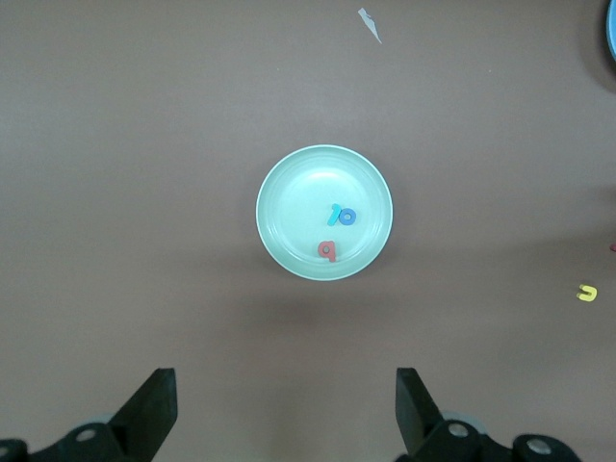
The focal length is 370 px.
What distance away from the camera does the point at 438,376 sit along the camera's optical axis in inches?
23.85

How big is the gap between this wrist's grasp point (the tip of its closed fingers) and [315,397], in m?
0.498

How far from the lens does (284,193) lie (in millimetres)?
555

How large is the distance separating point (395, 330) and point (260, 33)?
1.605 feet

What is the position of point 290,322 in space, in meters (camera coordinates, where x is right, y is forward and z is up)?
(-0.033, 0.596, -0.140)

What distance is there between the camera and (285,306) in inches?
23.27

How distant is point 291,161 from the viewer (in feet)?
1.757

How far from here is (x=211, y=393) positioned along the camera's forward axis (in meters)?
0.619

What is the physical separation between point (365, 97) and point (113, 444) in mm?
523

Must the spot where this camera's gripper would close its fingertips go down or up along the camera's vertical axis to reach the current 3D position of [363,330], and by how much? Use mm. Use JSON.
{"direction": "down", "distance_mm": 90}

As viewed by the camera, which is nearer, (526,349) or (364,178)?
(364,178)

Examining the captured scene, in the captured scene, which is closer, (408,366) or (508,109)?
(508,109)

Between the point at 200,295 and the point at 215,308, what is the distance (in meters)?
0.031

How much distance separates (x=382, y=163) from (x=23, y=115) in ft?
1.767

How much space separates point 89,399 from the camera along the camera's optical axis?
0.626 meters

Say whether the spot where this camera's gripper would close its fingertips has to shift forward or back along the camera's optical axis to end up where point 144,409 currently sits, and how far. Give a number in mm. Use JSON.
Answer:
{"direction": "back", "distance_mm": 42}

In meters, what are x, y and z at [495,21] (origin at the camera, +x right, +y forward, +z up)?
(0.257, 0.516, 0.298)

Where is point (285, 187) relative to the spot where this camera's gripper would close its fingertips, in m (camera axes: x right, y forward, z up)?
(-0.028, 0.390, 0.133)

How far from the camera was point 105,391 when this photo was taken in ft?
2.044

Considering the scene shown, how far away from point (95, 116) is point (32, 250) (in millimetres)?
237

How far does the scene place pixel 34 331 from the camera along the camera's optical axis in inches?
23.92

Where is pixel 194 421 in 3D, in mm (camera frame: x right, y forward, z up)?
(-197, 629, -316)

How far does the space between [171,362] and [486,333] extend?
513 millimetres

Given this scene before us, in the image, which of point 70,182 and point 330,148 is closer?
point 330,148

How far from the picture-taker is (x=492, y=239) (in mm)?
567
